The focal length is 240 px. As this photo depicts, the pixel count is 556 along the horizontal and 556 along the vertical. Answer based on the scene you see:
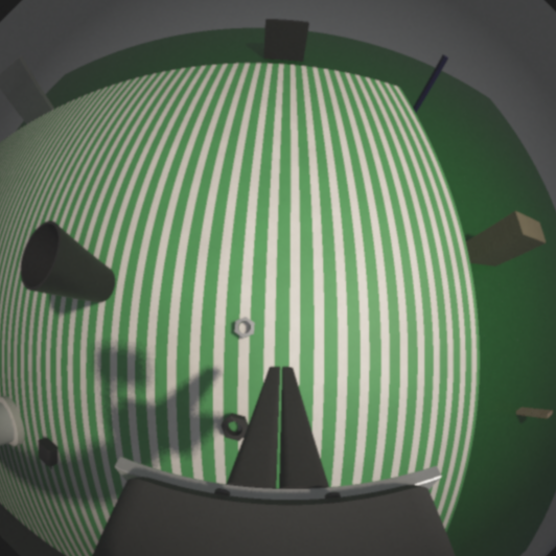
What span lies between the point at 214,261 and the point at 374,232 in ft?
0.662

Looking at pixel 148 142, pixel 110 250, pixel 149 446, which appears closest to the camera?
pixel 149 446

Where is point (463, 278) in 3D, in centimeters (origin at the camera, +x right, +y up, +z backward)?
(27.5, 0.0, -27.8)

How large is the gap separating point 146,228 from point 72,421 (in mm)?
290

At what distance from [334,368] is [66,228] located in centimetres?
43.4

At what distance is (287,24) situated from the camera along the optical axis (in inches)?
56.37

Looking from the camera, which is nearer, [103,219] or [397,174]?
[103,219]

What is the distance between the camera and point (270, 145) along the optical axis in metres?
0.316

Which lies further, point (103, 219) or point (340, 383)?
point (103, 219)

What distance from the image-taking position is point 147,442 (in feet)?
0.660

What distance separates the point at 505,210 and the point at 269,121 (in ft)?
8.561

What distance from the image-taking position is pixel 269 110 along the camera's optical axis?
1.120ft

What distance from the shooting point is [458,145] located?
5.578 ft

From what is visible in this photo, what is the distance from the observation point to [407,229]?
0.291m

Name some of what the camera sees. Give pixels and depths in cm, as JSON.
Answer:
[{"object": "cup", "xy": [67, 268], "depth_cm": 15.5}, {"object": "nut", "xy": [239, 322], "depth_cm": 23.7}]

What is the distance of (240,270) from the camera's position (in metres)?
0.262

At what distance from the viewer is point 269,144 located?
0.316 metres

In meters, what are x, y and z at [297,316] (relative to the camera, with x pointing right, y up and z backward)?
(0.021, -0.041, -0.252)
